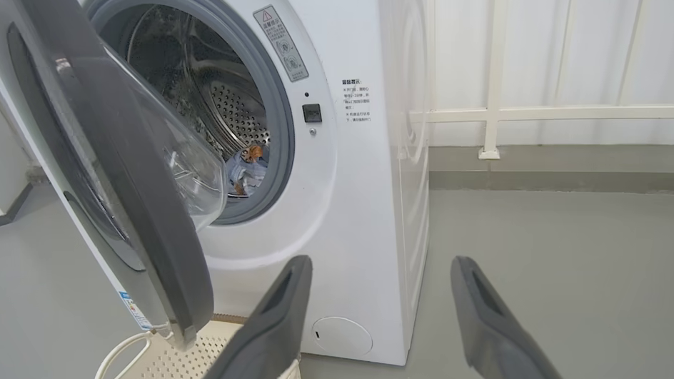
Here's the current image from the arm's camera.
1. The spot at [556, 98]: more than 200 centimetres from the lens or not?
no
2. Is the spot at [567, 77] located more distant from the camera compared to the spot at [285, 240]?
yes
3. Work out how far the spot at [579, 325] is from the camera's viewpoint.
The camera is 59.6 centimetres from the spot at [579, 325].
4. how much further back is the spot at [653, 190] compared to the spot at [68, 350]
I'd say 19.7 centimetres.
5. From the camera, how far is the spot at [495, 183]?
It's about 112.4 centimetres away.
